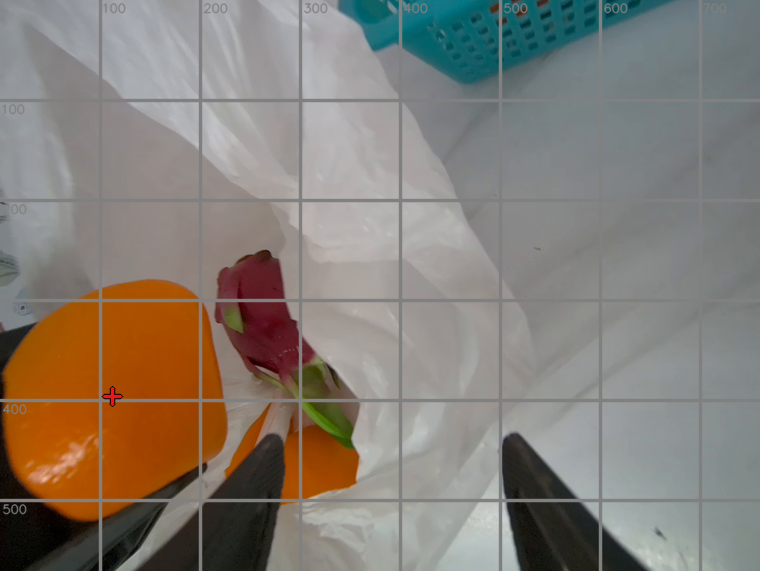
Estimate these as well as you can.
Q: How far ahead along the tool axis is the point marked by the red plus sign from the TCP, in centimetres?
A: 0.5 cm.
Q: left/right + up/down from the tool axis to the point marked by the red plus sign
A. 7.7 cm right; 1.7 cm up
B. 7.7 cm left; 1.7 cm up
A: B
